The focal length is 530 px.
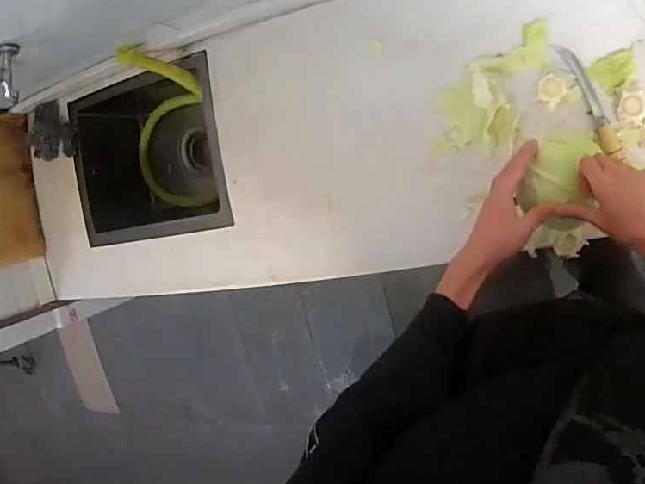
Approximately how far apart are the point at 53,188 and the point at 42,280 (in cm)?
21.1

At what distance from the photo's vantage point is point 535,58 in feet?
2.141

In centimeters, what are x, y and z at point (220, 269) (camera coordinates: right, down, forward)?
(-18.3, 5.1, 92.9)

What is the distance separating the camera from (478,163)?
72.1 cm

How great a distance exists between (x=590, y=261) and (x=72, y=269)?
42.01 inches

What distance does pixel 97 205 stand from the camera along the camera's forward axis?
1.038 meters

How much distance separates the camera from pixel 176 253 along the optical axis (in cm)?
95.3

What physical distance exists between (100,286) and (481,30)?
2.904 ft

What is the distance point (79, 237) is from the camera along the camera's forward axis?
1049 millimetres

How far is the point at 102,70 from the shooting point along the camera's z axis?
93.6cm

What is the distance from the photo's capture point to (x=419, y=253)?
797mm

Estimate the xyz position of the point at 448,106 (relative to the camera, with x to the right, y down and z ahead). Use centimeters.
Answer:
(17.7, -19.3, 72.1)

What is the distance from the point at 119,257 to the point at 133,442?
1.504 metres

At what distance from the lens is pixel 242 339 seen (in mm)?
1822

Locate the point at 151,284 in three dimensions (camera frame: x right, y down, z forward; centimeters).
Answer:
(-33.9, 8.9, 99.8)

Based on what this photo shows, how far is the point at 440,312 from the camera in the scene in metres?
0.532
